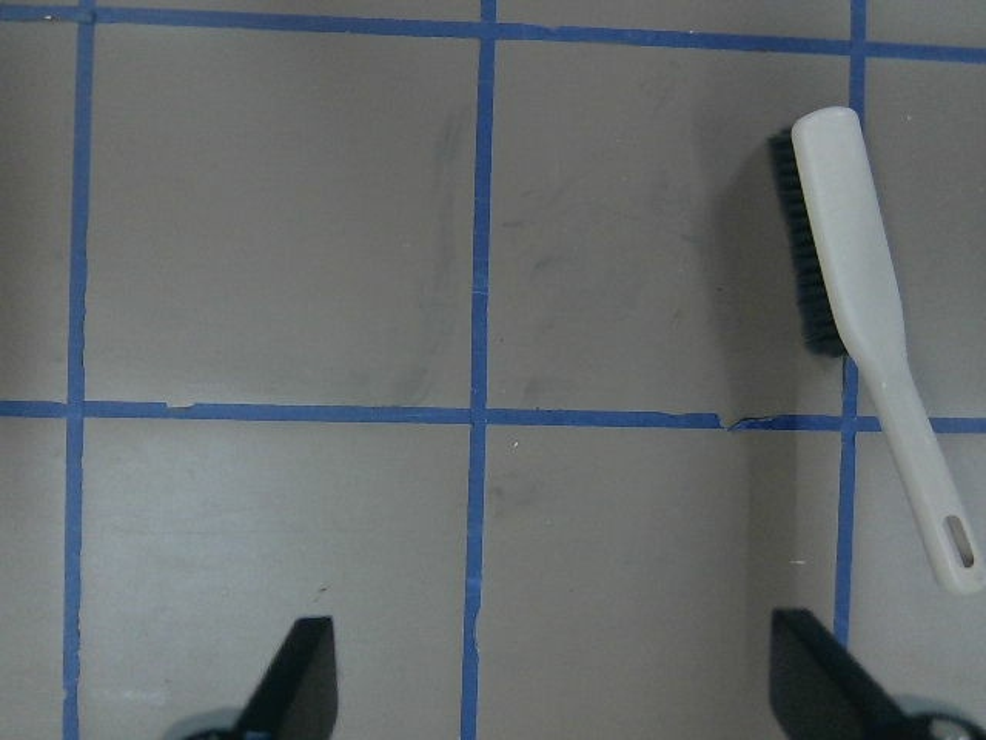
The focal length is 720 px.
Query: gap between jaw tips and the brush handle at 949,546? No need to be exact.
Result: 31 centimetres
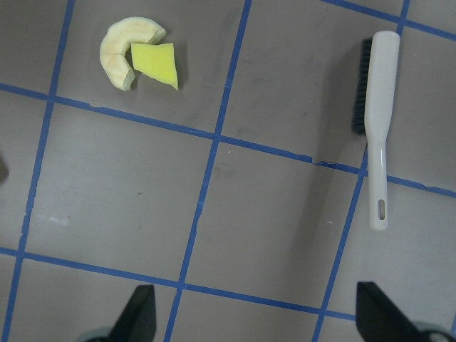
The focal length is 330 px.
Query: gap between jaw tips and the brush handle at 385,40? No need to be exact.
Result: 43 centimetres
